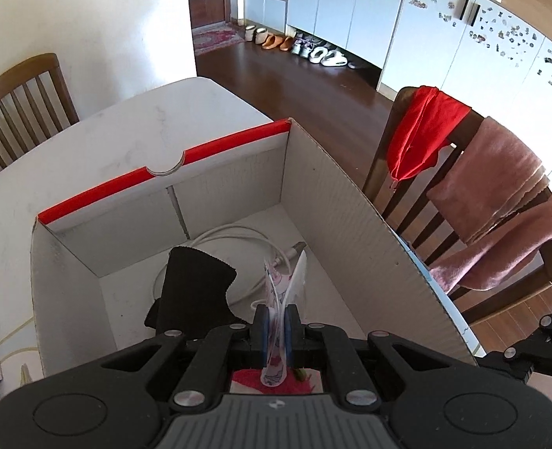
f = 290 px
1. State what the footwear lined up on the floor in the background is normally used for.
It is worn on the feet to protect them while walking.
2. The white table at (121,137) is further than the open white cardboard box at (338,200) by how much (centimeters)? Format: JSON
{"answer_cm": 15.4}
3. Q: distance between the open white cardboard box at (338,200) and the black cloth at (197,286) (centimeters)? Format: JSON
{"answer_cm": 11.3}
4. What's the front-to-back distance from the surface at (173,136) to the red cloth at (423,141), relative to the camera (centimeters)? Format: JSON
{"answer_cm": 11.3}
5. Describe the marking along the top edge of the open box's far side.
A solid red band runs along the edge, broken by a small semicircular notch.
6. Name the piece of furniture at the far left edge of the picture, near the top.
A wooden chair
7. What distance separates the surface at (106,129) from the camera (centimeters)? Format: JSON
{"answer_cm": 36.7}
